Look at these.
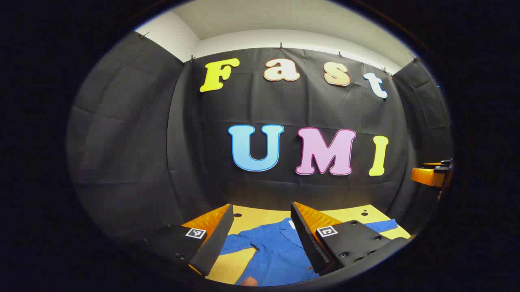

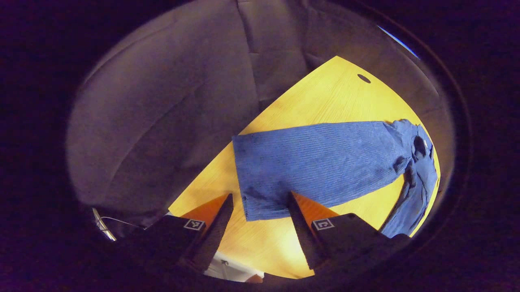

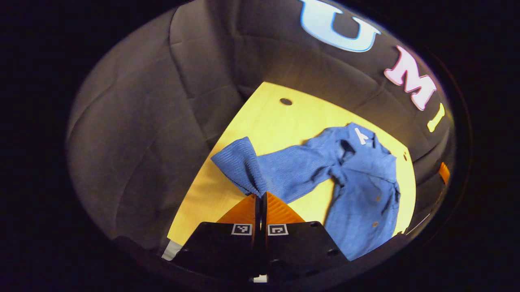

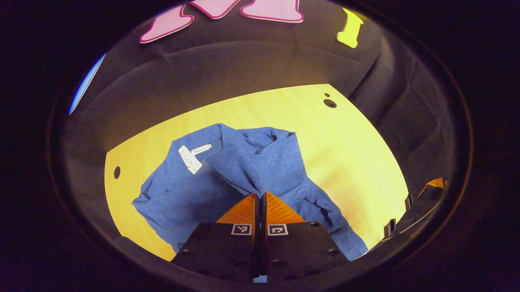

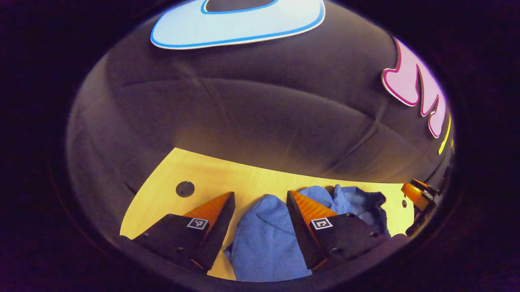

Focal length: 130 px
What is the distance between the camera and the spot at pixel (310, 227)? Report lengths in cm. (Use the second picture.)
7.4
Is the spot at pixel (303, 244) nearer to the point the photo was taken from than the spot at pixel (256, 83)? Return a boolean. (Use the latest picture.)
true
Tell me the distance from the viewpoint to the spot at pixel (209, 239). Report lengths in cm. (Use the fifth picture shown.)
6.3
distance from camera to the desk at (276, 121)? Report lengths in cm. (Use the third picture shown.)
42.5
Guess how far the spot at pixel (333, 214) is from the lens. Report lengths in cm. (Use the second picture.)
9.0
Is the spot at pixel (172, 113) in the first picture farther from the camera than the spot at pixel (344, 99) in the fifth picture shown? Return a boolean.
true
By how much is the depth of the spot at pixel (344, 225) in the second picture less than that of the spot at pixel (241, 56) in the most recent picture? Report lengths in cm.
6.1
